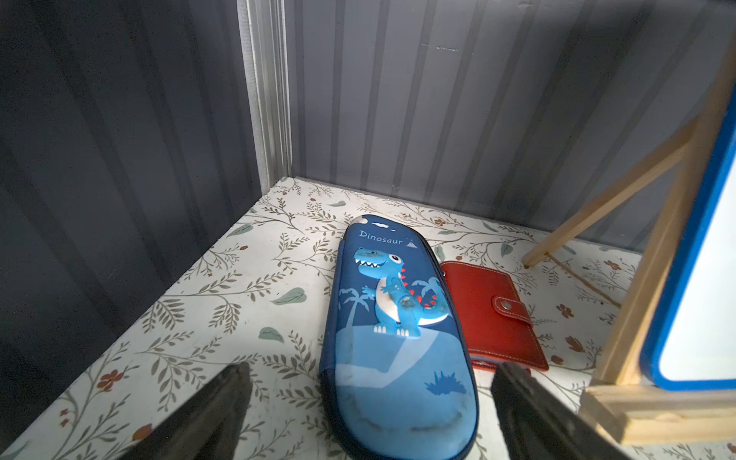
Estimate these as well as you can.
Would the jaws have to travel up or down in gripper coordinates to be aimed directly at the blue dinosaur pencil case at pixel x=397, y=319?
down

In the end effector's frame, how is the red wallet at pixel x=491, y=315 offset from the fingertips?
right 11.5 cm / down 8.7 cm / forward 11.8 cm

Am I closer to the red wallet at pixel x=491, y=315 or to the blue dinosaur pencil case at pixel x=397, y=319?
the blue dinosaur pencil case

